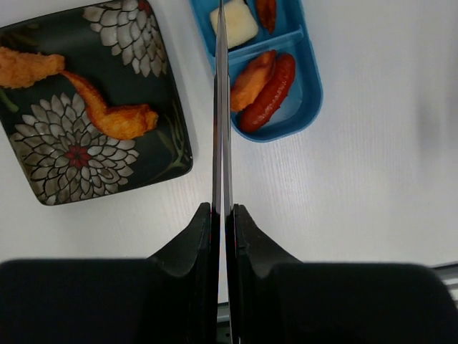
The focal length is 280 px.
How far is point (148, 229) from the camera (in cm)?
36.7
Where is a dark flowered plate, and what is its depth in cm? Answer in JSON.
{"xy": [110, 43], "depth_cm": 29.7}
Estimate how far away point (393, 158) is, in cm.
35.2
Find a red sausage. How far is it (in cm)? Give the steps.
Pixel: (258, 112)
Opposite edges: (246, 132), (294, 59)
Size in the image = sqrt((294 - 246)**2 + (132 - 59)**2) = 87 px
Physical size ~ 9.2 cm
Depth = focal length * physical size / size in the image = 280 * 9.2 / 87 = 29.6 cm
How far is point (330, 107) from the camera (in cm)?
33.3
